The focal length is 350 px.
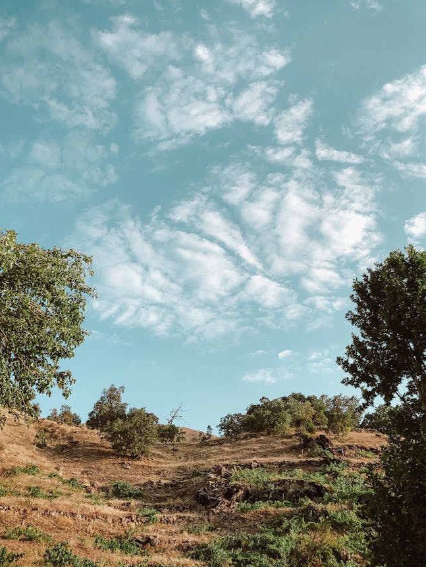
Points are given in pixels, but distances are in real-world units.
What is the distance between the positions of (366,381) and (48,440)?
137 ft

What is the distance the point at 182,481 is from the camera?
34.3 m

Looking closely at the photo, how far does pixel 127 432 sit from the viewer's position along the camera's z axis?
42.7 meters

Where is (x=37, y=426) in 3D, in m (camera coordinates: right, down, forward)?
(-25.14, 20.45, 48.67)

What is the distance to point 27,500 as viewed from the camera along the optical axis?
20713 mm

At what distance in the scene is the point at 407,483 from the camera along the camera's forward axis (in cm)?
988

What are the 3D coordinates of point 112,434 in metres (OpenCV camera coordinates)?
(-12.75, 19.05, 43.33)

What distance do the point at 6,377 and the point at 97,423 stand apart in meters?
52.0

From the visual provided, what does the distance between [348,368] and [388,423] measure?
5.60 m

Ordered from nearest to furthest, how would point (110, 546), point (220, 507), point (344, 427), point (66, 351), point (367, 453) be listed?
point (66, 351), point (110, 546), point (220, 507), point (367, 453), point (344, 427)

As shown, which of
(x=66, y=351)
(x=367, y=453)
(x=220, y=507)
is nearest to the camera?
(x=66, y=351)

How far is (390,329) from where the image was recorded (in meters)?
17.5

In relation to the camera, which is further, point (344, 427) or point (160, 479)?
point (344, 427)

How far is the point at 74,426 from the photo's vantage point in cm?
5704

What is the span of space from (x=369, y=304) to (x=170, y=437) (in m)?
56.4

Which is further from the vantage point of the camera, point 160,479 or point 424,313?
point 160,479

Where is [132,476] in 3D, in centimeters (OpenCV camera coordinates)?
(-856, 2030, 3624)

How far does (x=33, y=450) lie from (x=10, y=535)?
82.5ft

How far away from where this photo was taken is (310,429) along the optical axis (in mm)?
48957

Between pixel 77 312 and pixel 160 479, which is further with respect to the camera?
pixel 160 479

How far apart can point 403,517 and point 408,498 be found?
31.5 inches

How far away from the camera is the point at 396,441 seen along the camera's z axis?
11.4 metres

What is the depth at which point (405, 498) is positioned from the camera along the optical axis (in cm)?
974
